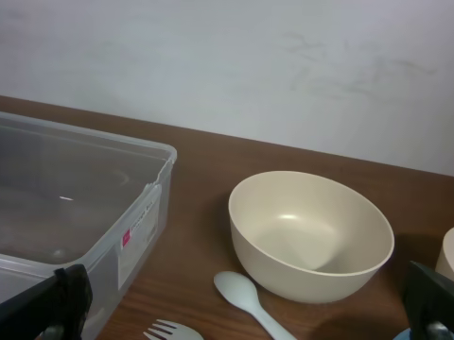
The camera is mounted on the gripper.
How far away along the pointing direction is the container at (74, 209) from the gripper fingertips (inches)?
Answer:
9.6 inches
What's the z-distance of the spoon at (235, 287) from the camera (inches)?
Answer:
11.5 inches
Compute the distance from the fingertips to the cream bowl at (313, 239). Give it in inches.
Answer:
11.8 inches
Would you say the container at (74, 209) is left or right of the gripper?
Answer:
Left
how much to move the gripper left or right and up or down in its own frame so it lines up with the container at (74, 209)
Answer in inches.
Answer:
7.9 inches to the left, then 5.0 inches down
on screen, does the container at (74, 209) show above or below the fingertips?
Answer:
Above
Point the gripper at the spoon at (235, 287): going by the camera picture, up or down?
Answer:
Down
